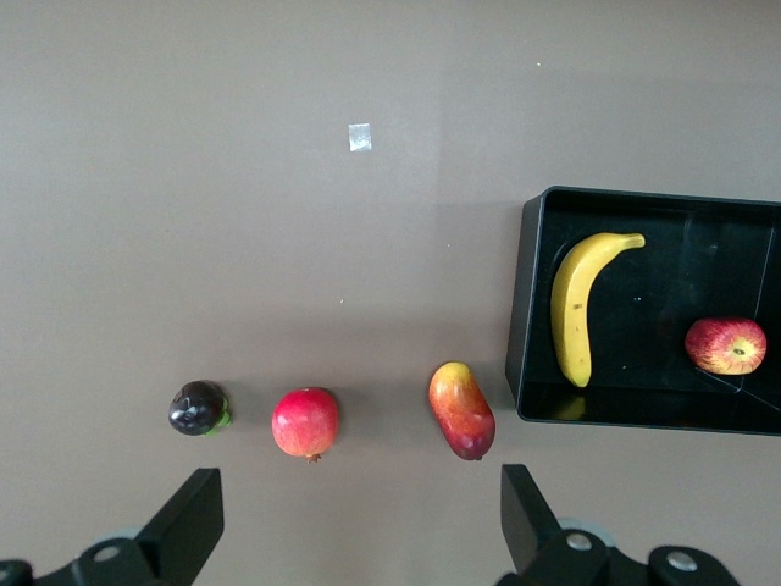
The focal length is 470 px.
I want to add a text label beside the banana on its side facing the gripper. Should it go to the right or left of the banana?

Left

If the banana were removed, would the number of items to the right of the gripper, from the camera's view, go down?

Yes

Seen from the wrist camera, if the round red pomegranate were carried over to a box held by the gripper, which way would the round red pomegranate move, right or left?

Right

